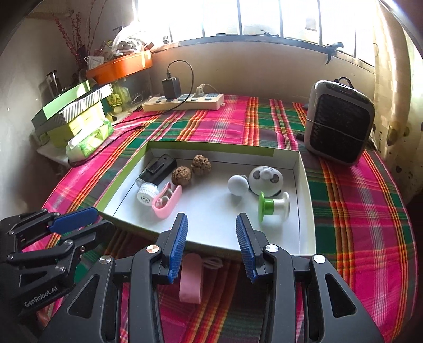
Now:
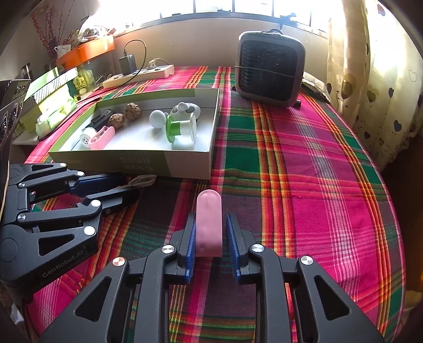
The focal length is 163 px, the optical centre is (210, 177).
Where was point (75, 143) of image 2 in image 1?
[125, 192]
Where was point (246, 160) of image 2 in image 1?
[326, 240]
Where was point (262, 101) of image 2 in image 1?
[329, 159]
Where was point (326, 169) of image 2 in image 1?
[379, 240]
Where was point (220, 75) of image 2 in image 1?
[276, 113]
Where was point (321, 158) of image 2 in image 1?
[376, 229]
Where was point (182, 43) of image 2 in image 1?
[228, 68]
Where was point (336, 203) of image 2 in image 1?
[381, 271]
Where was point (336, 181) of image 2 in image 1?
[384, 250]
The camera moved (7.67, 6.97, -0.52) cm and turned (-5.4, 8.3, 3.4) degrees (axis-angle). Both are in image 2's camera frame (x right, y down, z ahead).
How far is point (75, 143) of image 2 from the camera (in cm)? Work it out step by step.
In image 1: (125, 192)
Lens distortion: too large to triangulate
Depth ≈ 20.1 cm
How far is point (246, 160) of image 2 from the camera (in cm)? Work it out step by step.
In image 1: (326, 240)
Lens distortion: too large to triangulate
Depth ≈ 17.0 cm
